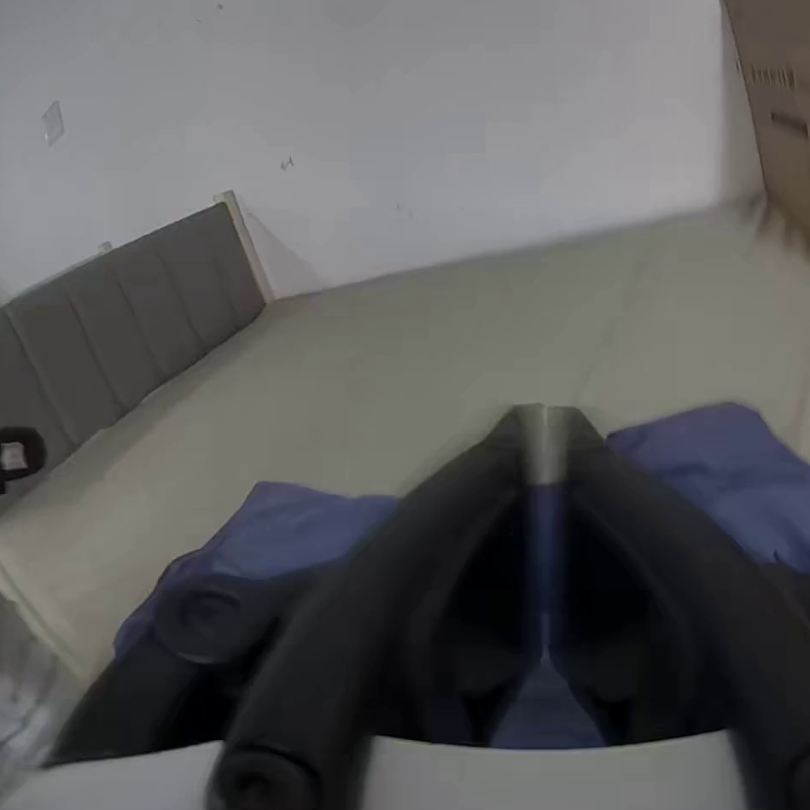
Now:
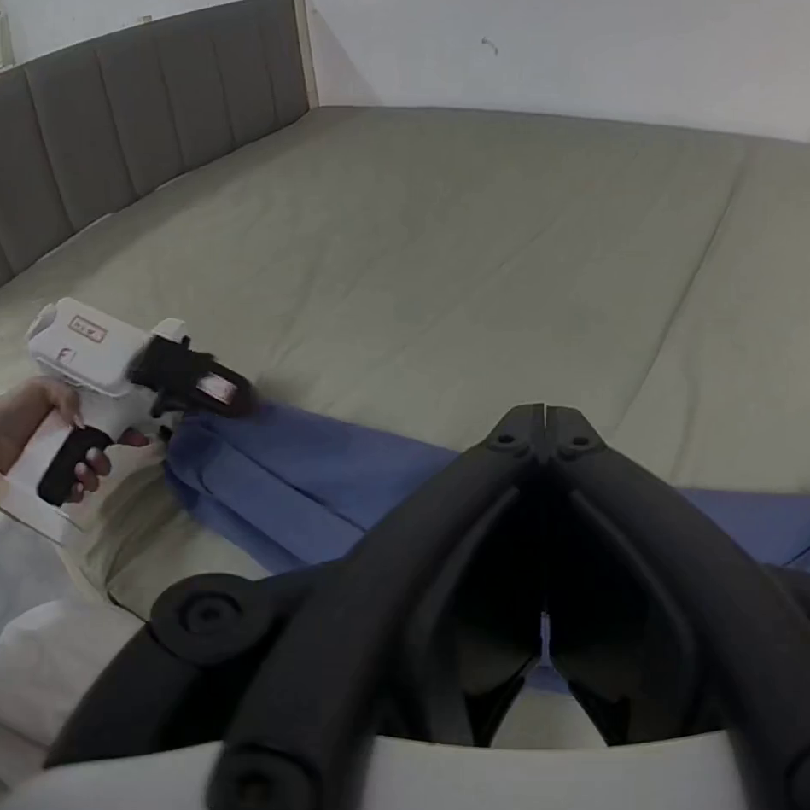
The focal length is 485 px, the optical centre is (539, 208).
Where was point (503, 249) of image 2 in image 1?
[426, 391]
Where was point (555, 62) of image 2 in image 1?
[463, 208]
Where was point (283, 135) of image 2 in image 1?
[246, 332]
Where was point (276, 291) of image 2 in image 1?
[249, 466]
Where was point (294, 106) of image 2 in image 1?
[251, 304]
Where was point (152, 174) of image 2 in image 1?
[138, 387]
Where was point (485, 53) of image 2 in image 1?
[402, 216]
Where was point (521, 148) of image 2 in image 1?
[446, 295]
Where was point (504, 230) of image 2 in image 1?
[429, 374]
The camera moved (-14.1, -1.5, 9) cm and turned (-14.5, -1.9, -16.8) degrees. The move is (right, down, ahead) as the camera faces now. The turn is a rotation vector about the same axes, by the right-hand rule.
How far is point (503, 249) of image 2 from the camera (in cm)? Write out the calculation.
Match in image 1: (426, 391)
Lens distortion: too large to triangulate
Depth by eye ≈ 62.5 cm
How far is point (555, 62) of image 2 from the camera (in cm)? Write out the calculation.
Match in image 1: (463, 208)
Lens distortion: small
Corrected for the turn = (463, 208) rotated by (14.5, 1.9, 16.8) degrees = (498, 64)
Disparity in x = 498 - 555 = -57 px
Pixels from centre = 498 - 539 = -41 px
Depth = (focal length · move right - pixels from centre · move ahead) / disparity = (485 · (-14.1) - (-41) · 9) / (-57) = (-6838.5 - (-369)) / (-57) = -6469.5 / (-57) = 113.5 cm
